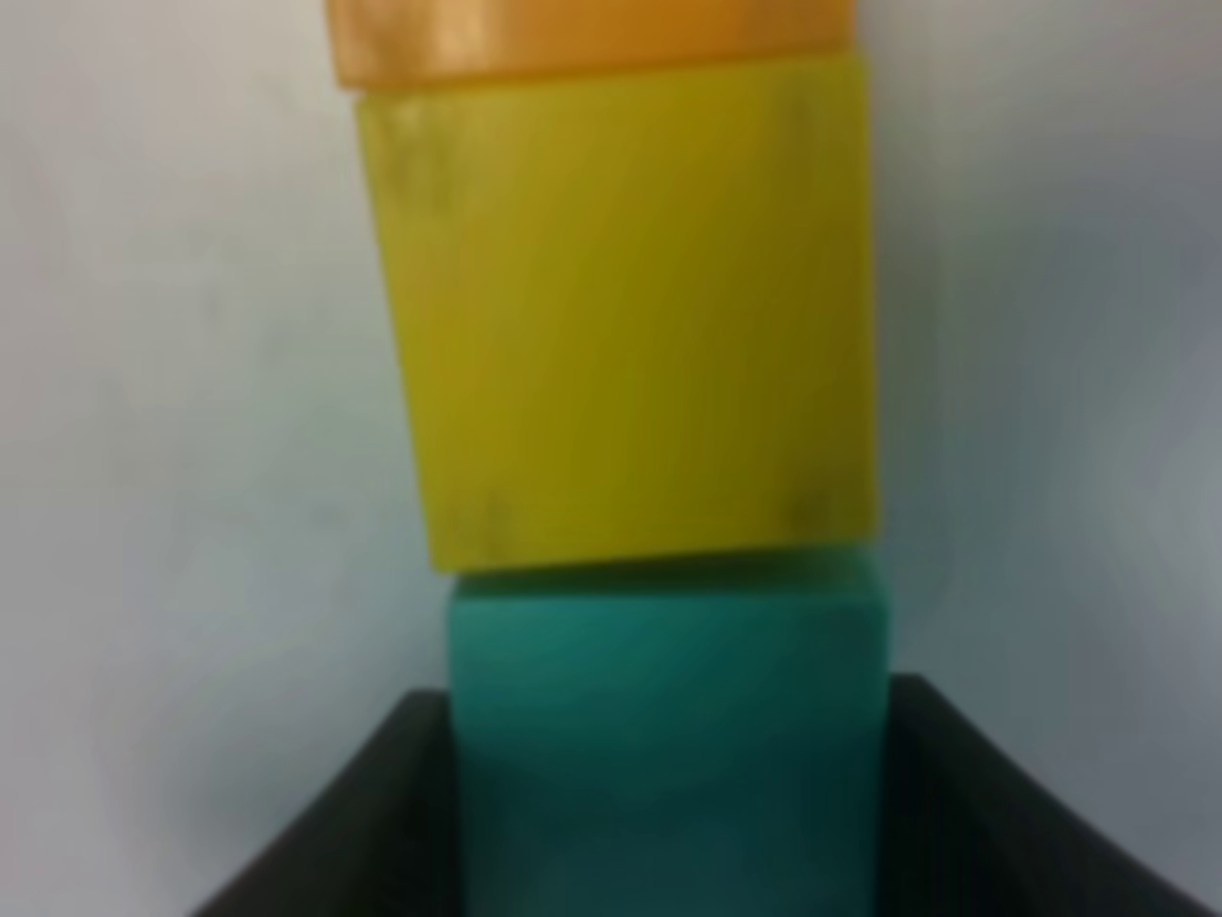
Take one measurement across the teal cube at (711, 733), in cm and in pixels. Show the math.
Real span ≈ 4.3 cm
Edge pixels: (455, 733), (883, 733)
Span in the image = 883 - 455 = 428 px
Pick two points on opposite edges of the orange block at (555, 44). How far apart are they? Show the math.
Real span ≈ 4.4 cm
Edge pixels: (333, 44), (850, 44)
Span in the image = 850 - 333 = 517 px
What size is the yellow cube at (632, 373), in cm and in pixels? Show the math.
Real span ≈ 4.2 cm
Edge pixels: (610, 78), (646, 554)
Span in the image = sqrt((646 - 610)^2 + (554 - 78)^2) = 477 px
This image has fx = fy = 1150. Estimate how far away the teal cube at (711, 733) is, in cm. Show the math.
Distance = focal length * real span / span in the image = 1150 * 4.3 / 428 = 11.6 cm
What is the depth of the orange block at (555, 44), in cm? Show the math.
Distance = focal length * real span / span in the image = 1150 * 4.4 / 517 = 9.8 cm
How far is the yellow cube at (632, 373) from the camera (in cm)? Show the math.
Distance = focal length * real span / span in the image = 1150 * 4.2 / 477 = 10.1 cm
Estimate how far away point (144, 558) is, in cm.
13.9
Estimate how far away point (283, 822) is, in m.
0.149
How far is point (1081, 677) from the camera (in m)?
0.148
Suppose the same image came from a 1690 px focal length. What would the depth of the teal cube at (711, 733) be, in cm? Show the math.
Distance = focal length * real span / span in the image = 1690 * 4.3 / 428 = 17.0 cm
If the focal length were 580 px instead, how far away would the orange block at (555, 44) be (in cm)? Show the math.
Distance = focal length * real span / span in the image = 580 * 4.4 / 517 = 4.9 cm
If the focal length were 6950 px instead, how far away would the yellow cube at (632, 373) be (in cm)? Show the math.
Distance = focal length * real span / span in the image = 6950 * 4.2 / 477 = 61.2 cm
